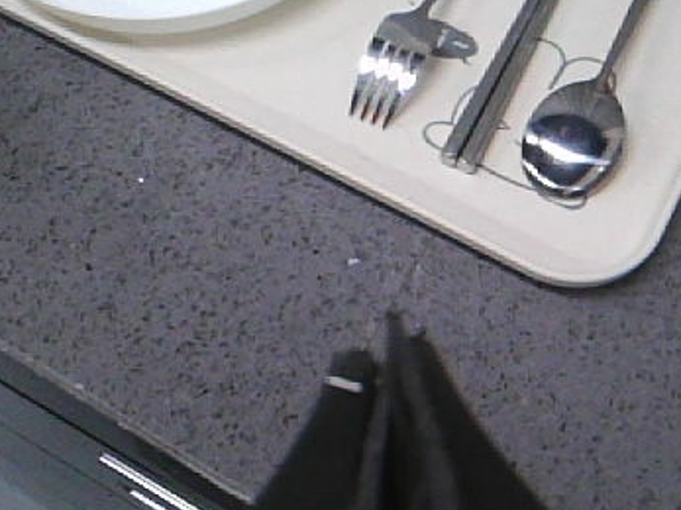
**Question:** Find the depth of pixel (648, 383). Use cm. Digits only.
**Answer:** 32.8

**Question:** In this photo, does pixel (273, 299) lie less than 80 cm from the point the shot was taken from? True or false?
**Answer:** true

**Question:** Estimate the camera's range to pixel (574, 489). Use cm. Digits only.
**Answer:** 31.3

**Question:** Distance from camera: which is greater, pixel (534, 458) or pixel (326, 36)?
**Answer:** pixel (326, 36)

